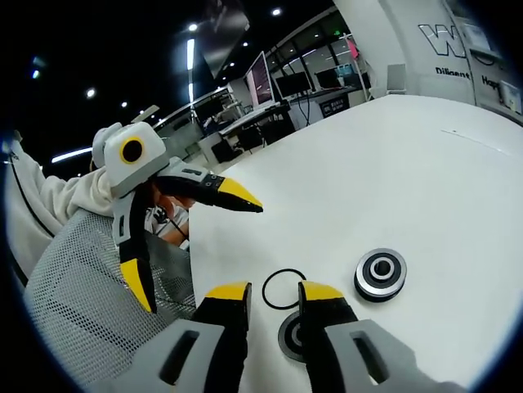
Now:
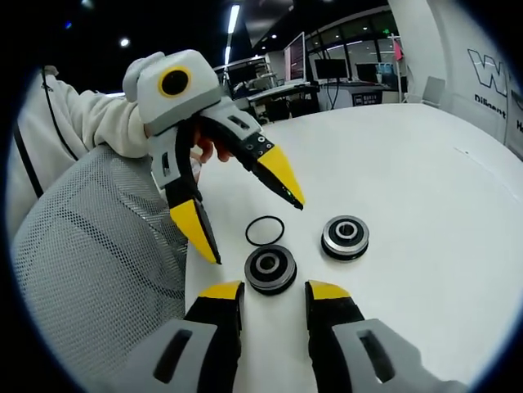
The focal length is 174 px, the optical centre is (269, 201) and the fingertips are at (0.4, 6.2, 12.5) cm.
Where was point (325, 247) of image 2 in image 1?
[360, 290]
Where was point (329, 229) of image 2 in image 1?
[363, 269]
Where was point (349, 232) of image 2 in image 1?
[386, 270]
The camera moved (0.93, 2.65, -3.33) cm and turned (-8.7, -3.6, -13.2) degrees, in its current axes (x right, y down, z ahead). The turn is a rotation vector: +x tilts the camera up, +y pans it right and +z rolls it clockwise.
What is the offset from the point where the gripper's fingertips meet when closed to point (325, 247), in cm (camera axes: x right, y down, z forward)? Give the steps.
Same point in image 1: (360, 290)
Lens distortion: too large to triangulate
Estimated depth ≈ 13.8 cm
Right of the camera ≈ 4.8 cm
Down from the camera ≈ 3.9 cm
Offset = (right, down, depth) - fingertips = (4.8, 3.9, 13.8) - (0.4, 6.2, 12.5) = (4.4, -2.3, 1.3) cm
Between the fingers? no
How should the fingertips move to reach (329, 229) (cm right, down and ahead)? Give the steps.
Same point in image 1: (363, 269)
Lens distortion: too large to triangulate
Estimated depth ≈ 14.5 cm
Right of the camera ≈ 5.3 cm
Down from the camera ≈ 2.5 cm
Offset = (right, down, depth) - fingertips = (5.3, 2.5, 14.5) - (0.4, 6.2, 12.5) = (4.9, -3.7, 2.0) cm
Between the fingers? no
